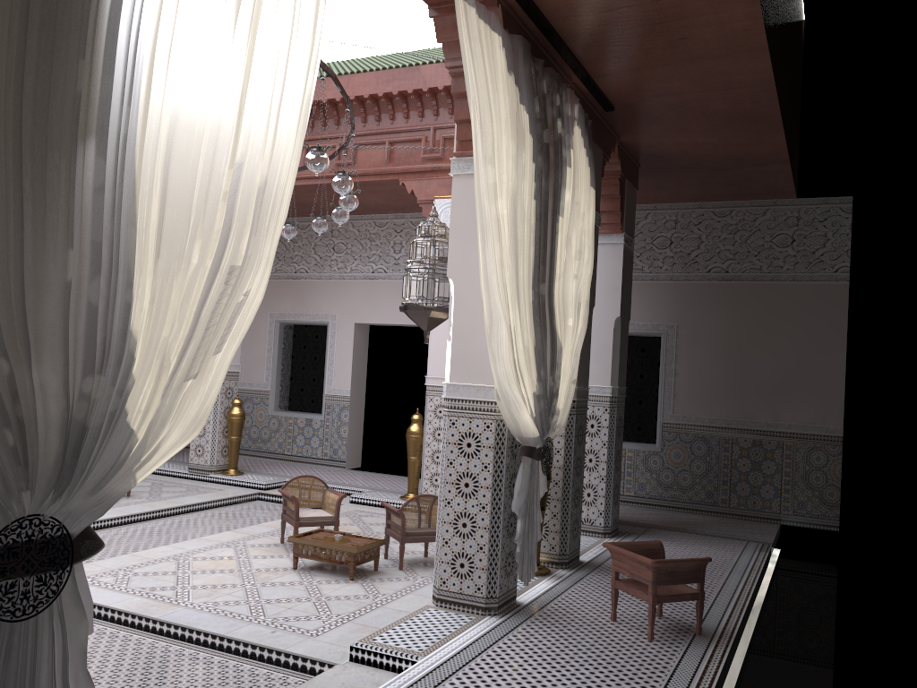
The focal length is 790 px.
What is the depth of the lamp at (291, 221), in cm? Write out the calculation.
Endpoints: (294, 196), (283, 238)
Real span ≈ 22.2 cm
Span in the image = √((294 − 283)² + (238 − 196)²) = 43 px
Depth = focal length × real span / span in the image = 790 × 22.2 / 43 = 407.9 cm
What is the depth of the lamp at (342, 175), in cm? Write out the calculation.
Endpoints: (347, 108), (345, 209)
Real span ≈ 36.4 cm
Span in the image = √((347 − 345)² + (209 − 108)²) = 101 px
Depth = focal length × real span / span in the image = 790 × 36.4 / 101 = 284.7 cm
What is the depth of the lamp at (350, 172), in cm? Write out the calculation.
Endpoints: (353, 139), (347, 213)
Real span ≈ 29.5 cm
Span in the image = √((353 − 347)² + (213 − 139)²) = 74 px
Depth = focal length × real span / span in the image = 790 × 29.5 / 74 = 314.9 cm
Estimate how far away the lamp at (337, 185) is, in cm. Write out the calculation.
Endpoints: (342, 154), (341, 226)
Real span ≈ 31.3 cm
Span in the image = √((342 − 341)² + (226 − 154)²) = 72 px
Depth = focal length × real span / span in the image = 790 × 31.3 / 72 = 343.4 cm
